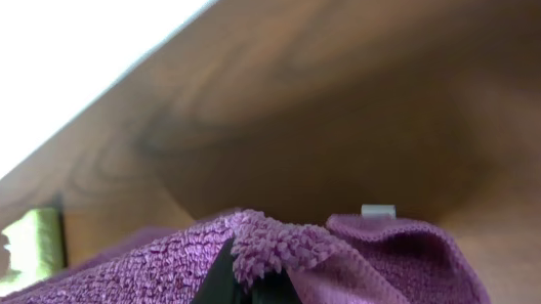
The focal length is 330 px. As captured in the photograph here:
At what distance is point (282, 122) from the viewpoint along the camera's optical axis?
10.06 inches

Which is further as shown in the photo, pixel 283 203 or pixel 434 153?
pixel 283 203

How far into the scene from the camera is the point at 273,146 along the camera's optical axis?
25.9 centimetres

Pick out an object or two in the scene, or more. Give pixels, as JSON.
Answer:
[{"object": "cloth", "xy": [362, 264]}]

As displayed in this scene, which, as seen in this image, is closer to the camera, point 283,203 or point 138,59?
point 283,203

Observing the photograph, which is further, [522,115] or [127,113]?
[127,113]

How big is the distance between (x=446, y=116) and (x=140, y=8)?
0.303 metres

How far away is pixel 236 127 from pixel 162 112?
112 mm

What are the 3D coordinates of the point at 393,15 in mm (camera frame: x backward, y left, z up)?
(-210, -77, 85)

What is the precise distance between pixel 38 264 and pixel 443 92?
525 mm

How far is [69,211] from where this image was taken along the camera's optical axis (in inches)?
18.67

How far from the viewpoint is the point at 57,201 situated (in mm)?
504

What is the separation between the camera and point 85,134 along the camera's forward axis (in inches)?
18.18

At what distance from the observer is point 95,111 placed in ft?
1.470

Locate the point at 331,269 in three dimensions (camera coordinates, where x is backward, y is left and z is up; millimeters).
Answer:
(-102, -18, -35)

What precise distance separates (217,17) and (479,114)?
23.1 cm

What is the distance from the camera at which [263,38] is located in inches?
10.72

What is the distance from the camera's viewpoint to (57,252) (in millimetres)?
460
